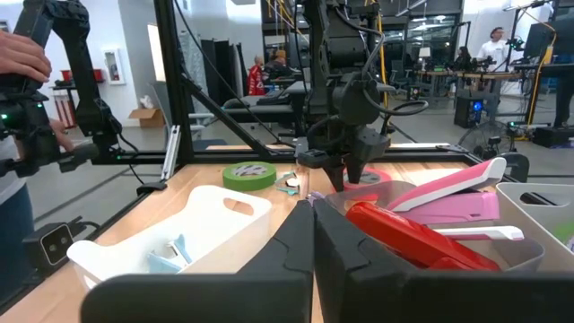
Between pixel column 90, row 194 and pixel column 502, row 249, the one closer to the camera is pixel column 502, row 249.
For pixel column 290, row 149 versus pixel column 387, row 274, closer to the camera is pixel column 387, row 274.
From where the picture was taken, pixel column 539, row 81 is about 343 cm away.
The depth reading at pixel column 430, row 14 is 490 cm.
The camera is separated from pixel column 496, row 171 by 28 cm.
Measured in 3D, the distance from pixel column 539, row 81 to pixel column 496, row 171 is 433 cm.
